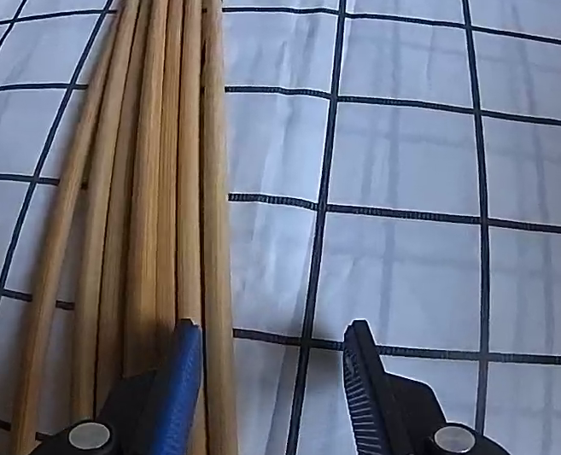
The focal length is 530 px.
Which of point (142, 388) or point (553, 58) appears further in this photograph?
point (553, 58)

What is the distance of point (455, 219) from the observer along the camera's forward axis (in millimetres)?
146

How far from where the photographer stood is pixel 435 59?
0.17m

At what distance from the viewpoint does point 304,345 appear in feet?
0.44

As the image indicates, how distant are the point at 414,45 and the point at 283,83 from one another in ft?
0.16

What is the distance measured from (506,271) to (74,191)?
0.13m

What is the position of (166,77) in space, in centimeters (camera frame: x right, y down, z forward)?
(-3.8, -5.0, 16.7)

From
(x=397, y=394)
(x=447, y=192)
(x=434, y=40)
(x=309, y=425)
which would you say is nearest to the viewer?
(x=397, y=394)

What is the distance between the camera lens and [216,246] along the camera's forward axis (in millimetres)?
143

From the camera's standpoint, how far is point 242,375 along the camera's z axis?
13.3cm

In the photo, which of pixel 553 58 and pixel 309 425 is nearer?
pixel 309 425

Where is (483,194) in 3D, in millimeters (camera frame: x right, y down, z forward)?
(61, -10, 148)

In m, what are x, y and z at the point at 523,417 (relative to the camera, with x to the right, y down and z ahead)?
(0.064, 0.050, 0.122)

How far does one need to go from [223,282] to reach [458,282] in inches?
2.53

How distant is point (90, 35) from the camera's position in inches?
7.38

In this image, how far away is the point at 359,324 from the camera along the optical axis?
119mm

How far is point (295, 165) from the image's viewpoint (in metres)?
0.16

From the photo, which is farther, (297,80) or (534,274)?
(297,80)

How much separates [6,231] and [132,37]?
0.272ft

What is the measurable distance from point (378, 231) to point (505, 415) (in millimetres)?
62

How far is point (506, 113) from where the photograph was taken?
16.0cm

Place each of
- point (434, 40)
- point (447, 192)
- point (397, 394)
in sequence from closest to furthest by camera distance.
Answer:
point (397, 394) < point (447, 192) < point (434, 40)

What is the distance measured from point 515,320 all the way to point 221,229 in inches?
3.37
